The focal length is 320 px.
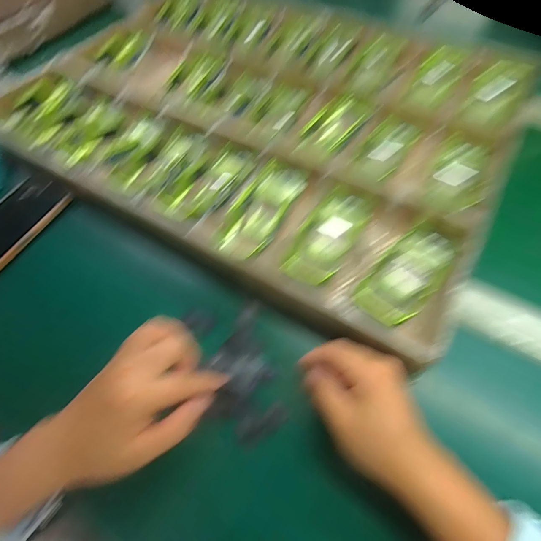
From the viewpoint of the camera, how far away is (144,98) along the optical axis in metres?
0.466

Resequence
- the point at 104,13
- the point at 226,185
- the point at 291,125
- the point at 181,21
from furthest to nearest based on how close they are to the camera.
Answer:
1. the point at 104,13
2. the point at 181,21
3. the point at 291,125
4. the point at 226,185

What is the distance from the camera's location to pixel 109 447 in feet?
0.738

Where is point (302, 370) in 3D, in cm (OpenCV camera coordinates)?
(2.8, 8.4, 28.4)

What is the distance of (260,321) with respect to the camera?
12.64 inches

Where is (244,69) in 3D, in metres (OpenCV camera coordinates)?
(-0.039, -0.316, 0.488)

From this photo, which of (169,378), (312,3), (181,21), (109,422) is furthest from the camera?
(312,3)

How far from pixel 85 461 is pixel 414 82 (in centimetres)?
57.2

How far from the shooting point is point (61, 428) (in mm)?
243

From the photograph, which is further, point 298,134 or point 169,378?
point 298,134

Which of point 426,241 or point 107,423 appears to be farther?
point 426,241

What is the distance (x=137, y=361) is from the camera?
0.802ft

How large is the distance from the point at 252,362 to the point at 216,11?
624 mm

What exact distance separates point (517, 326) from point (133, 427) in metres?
0.330

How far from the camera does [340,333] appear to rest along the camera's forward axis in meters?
0.272

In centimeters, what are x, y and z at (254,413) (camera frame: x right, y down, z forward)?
(-1.2, 12.4, 29.9)

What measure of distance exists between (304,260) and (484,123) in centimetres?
33.1

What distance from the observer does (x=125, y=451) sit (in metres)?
0.230

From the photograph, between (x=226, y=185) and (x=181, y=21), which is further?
(x=181, y=21)

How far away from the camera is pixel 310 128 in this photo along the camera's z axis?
0.416 m

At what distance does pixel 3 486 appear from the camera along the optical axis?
23.6 centimetres

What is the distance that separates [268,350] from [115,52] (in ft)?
1.824

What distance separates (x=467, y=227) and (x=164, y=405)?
312mm
